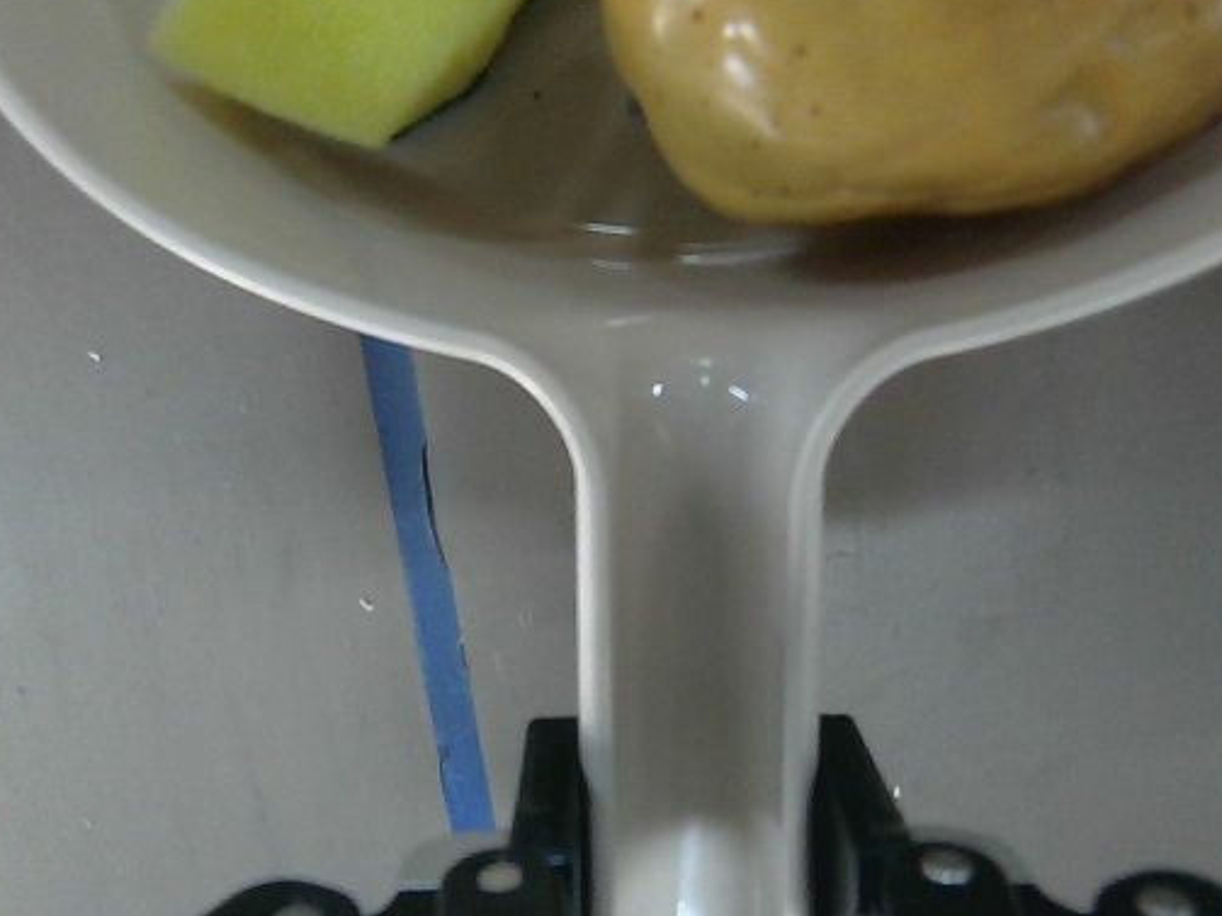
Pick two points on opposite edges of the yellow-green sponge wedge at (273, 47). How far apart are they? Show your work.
Real span ≈ 5.0 cm
Endpoints: (151, 47), (496, 47)
Span in pixels = 496 − 151 = 345 px
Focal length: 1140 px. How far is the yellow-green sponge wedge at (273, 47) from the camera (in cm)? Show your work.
Depth = focal length × real span ÷ span in pixels = 1140 × 5.0 ÷ 345 = 16.5 cm
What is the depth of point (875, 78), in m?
0.134
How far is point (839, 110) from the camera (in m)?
0.137
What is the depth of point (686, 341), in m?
0.146
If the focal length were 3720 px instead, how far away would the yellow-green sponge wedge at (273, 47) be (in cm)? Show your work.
Depth = focal length × real span ÷ span in pixels = 3720 × 5.0 ÷ 345 = 53.9 cm
